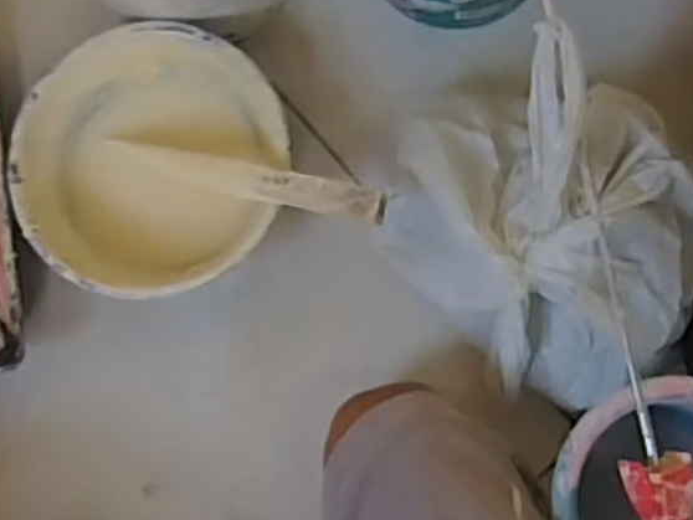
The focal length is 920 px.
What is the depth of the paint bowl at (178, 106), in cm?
69.0
